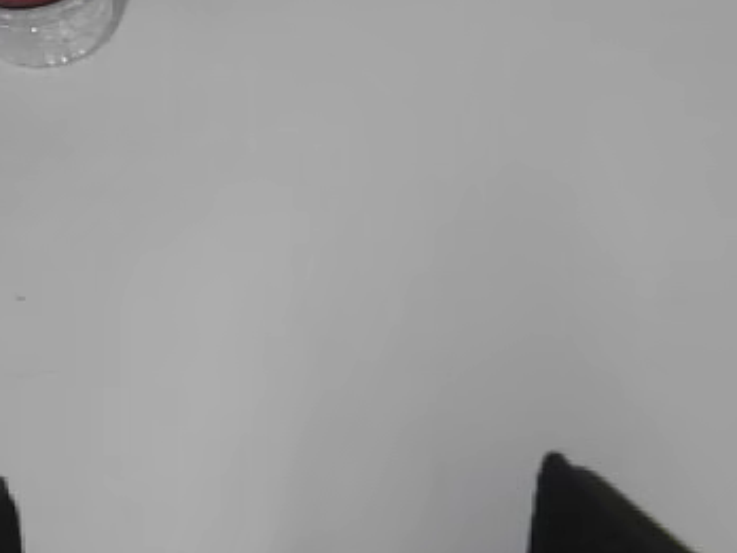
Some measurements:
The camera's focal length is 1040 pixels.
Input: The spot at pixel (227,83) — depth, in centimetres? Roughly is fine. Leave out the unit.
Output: 46
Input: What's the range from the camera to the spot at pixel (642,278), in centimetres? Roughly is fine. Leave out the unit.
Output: 40
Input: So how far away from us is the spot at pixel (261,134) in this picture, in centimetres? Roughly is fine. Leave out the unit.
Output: 44
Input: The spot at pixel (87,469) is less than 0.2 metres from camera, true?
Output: No
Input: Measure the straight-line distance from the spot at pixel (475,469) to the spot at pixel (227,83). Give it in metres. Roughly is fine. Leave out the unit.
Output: 0.21
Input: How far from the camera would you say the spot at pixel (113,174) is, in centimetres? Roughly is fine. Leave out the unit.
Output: 43
